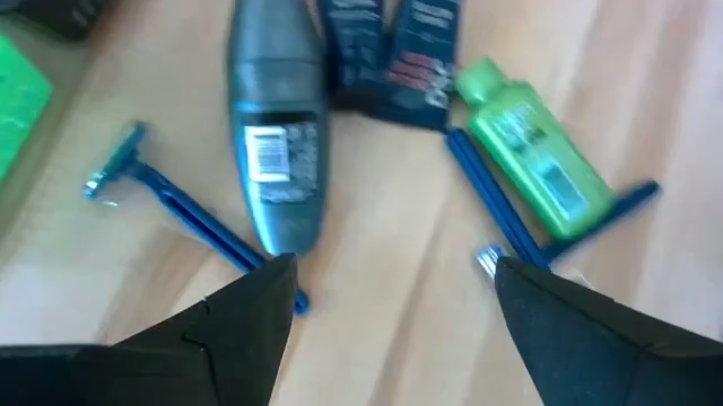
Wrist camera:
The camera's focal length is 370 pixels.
Relative to the camera, the surface at [652, 252] sits at a depth of 22.0 centimetres.
The camera's distance to the surface at [554, 309] comes out to 7.9 centimetres.
From the viewpoint of this photo, the surface at [86, 64] is 17.5 centimetres away.
The surface at [314, 380] appears at a camera distance of 18.3 centimetres.
